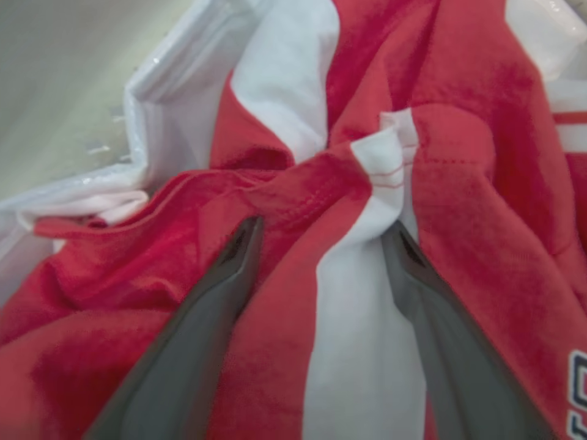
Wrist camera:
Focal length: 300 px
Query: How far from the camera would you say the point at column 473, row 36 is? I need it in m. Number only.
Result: 0.077
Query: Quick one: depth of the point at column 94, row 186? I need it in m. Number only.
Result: 0.079
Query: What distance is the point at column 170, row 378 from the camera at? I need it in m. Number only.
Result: 0.059
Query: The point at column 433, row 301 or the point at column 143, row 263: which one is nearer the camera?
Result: point at column 433, row 301
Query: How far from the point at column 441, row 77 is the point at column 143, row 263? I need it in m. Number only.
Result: 0.103
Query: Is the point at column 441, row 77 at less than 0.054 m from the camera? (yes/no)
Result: No.
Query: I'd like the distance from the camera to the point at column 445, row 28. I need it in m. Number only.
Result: 0.079
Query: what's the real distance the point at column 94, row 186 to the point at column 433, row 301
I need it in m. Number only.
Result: 0.090
